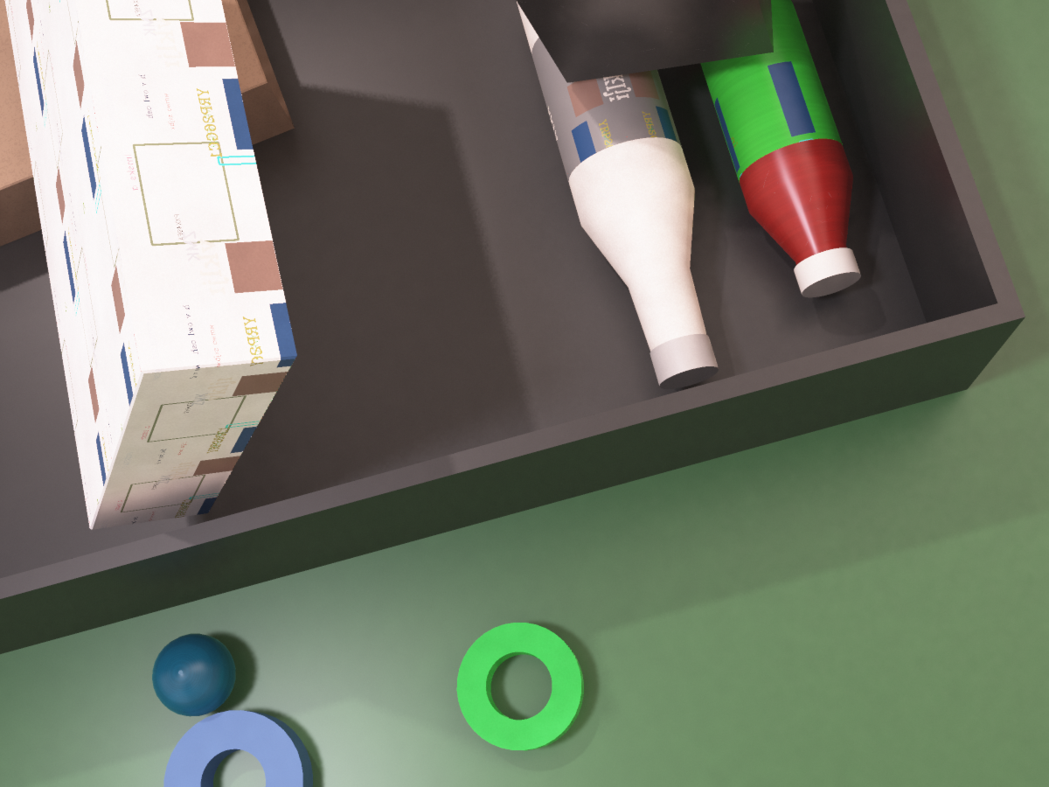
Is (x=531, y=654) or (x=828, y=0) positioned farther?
(x=828, y=0)

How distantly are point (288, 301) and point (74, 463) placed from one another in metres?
0.141

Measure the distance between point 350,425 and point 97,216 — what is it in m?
0.232

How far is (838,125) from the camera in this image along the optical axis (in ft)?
2.435

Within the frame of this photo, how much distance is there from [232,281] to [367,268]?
0.254 meters

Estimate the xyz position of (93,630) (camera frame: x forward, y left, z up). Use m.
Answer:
(0.718, 0.221, -0.121)

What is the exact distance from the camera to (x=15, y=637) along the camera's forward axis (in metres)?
0.687

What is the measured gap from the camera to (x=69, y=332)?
24.75 inches

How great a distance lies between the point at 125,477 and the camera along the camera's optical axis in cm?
57.5

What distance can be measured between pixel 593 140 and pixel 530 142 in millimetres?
73

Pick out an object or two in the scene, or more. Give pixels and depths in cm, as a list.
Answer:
- bottle (788, 153): 68.4 cm
- ball (193, 674): 66.7 cm

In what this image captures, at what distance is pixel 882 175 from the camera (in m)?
0.717

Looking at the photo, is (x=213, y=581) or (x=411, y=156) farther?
(x=411, y=156)

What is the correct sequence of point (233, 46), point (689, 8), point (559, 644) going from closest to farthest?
point (689, 8) < point (559, 644) < point (233, 46)

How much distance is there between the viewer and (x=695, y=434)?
0.641m

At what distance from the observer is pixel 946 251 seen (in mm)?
643

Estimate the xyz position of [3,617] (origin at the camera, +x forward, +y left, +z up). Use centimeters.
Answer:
(63.9, 23.7, -10.2)

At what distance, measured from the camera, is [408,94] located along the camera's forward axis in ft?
2.534
